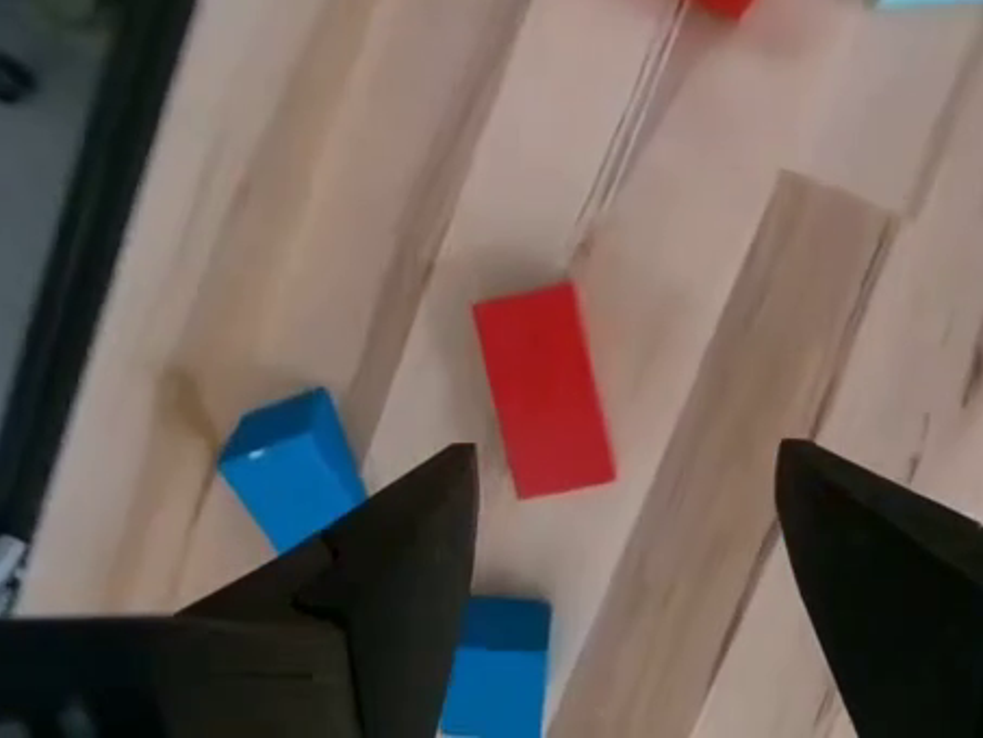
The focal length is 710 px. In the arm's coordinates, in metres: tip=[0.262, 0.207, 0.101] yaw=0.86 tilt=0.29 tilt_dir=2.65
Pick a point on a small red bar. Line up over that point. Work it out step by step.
Small red bar: pixel (545, 387)
Where the gripper would land: (627, 385)
Error right in the picture ≈ -0.024 m
Error up in the picture ≈ 0.000 m
Picture right, in the arm's axes = (cos(yaw), sin(yaw)) = (cos(0.86), sin(0.86)) = (0.652, 0.758)
Picture up, in the arm's axes = (-sin(yaw), cos(yaw)) = (-0.758, 0.652)
Move = error right · picture right + error up · picture up = -0.024 · (0.652, 0.758) + 0.000 · (-0.758, 0.652) = (-0.016, -0.018) m
Target = tip + move = (0.262, 0.207) + (-0.016, -0.018) = (0.246, 0.189) m
Length of the move = √((-0.016)² + (-0.018)²) = 0.024 m
Lined up already (within 0.02 m)? 0.024 ≥ 0.02, so no
